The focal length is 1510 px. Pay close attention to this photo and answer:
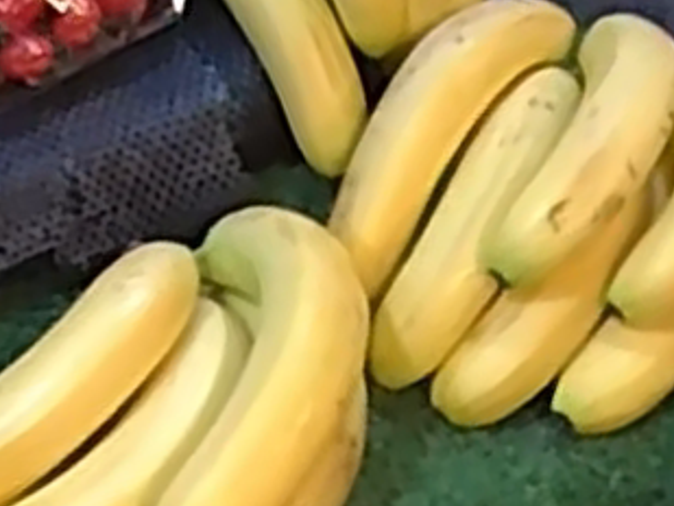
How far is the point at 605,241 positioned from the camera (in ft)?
1.903

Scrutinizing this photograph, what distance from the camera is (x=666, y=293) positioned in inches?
23.07

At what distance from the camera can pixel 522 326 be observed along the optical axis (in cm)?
58.5

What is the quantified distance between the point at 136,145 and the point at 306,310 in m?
0.137

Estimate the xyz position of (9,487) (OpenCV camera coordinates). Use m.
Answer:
(-0.117, 0.084, 0.535)

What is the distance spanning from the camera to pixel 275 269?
0.566 meters

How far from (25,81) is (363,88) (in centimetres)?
14.1

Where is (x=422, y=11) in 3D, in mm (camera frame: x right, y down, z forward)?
(37, -105, 660)

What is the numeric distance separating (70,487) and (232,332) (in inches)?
3.75

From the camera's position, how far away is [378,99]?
0.632m

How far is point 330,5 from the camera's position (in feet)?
2.028

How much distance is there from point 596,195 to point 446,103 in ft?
0.250

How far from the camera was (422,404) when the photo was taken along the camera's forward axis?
60.5 centimetres

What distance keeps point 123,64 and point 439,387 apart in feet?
0.613

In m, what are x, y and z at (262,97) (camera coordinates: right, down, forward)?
(-0.033, -0.069, 0.664)

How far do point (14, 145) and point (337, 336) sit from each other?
16.9 centimetres

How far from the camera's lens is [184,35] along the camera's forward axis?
25.29 inches

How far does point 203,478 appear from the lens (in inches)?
19.94
